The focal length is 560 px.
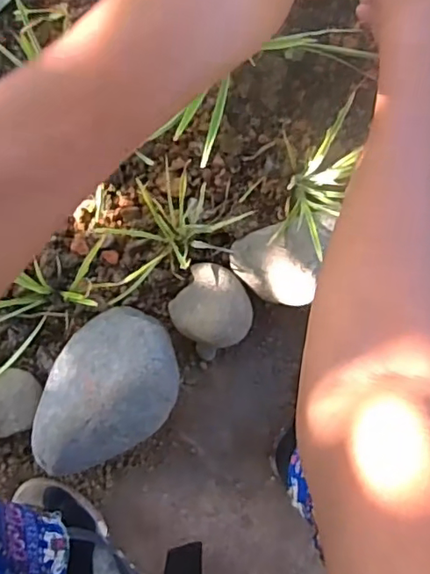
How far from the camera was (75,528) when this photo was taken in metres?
0.64

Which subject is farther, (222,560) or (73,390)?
(222,560)

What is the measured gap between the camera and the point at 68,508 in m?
0.66

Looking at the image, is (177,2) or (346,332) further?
(346,332)

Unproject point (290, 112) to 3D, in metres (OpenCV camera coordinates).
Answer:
(0.076, -0.176, 0.569)

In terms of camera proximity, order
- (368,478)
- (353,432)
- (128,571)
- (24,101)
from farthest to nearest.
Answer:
(128,571)
(353,432)
(368,478)
(24,101)

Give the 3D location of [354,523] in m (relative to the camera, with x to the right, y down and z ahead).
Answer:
(0.062, 0.106, 0.255)

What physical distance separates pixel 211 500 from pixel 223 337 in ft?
0.79

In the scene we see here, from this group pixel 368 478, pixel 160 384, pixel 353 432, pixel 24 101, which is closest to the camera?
pixel 24 101

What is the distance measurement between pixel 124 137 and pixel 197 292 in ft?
1.15

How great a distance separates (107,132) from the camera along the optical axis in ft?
0.73

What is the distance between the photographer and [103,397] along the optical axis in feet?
1.76

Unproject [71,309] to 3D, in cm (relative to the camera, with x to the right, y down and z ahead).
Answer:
(-15.5, 2.5, 59.3)

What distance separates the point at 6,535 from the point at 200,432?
0.777 feet

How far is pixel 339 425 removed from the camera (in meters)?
0.30

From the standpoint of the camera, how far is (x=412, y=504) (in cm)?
24.3

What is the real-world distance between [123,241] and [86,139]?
1.232ft

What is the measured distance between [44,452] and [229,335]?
8.68 inches

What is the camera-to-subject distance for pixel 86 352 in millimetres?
558

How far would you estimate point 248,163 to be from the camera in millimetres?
575

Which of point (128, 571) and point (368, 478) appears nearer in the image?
point (368, 478)

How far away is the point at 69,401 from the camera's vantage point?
1.806ft

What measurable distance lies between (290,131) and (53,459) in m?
0.41
